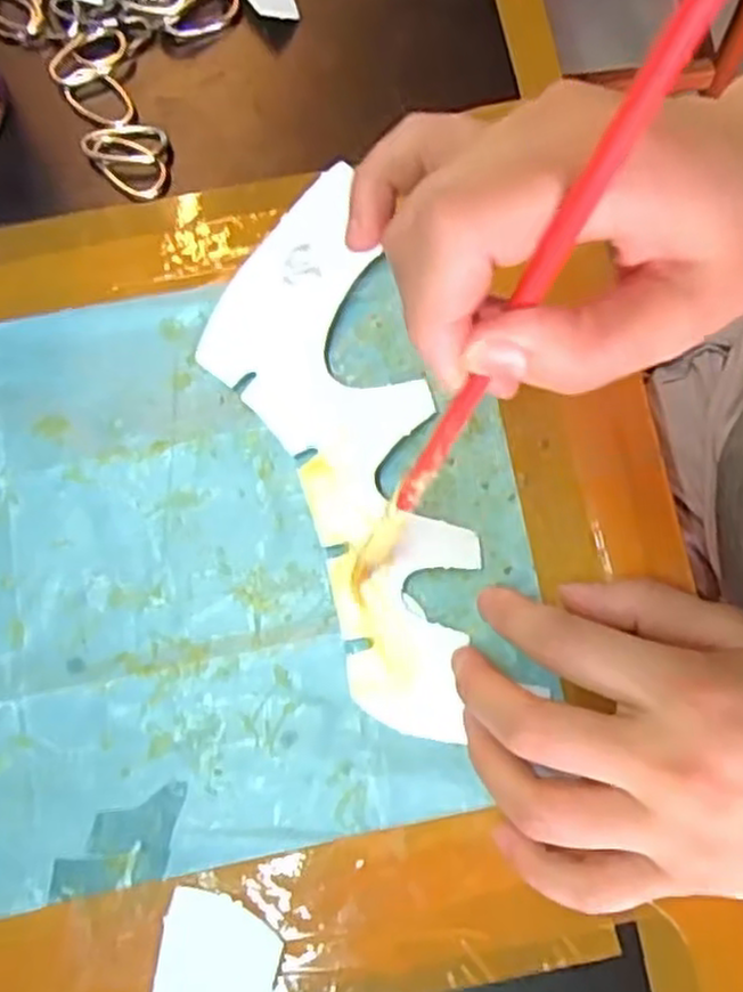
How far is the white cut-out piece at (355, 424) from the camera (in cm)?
29.8
